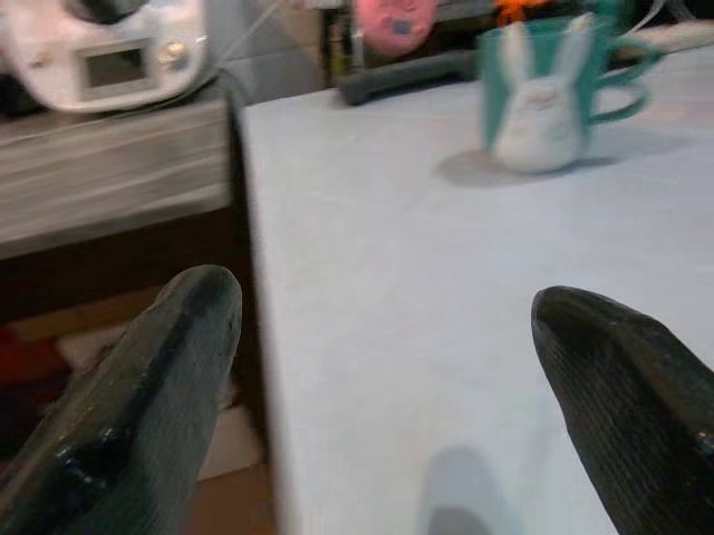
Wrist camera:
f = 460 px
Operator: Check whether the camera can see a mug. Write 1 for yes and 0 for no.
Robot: 1
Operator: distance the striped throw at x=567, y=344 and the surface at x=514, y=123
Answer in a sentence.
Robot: I can't tell, because I don't see any striped throw.
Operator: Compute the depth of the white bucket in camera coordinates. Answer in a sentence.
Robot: I'd need a view that shows the white bucket, and this one doesn't.
